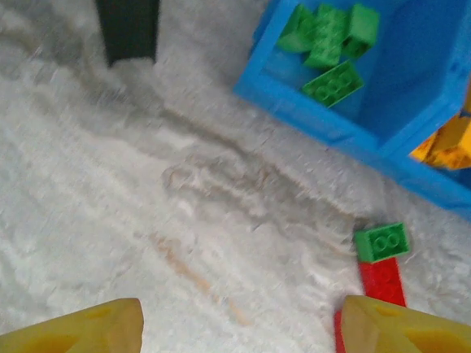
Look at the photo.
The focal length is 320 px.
**Question:** Ignoring the half of the frame that the green lego at (381,241) is missing from, which half remains to look at, right or left?
A: right
B: left
**Answer:** A

**Question:** From the camera's point of view, which way should the gripper move to get away from the green lego at (381,241), right or left?
A: left
B: right
**Answer:** A

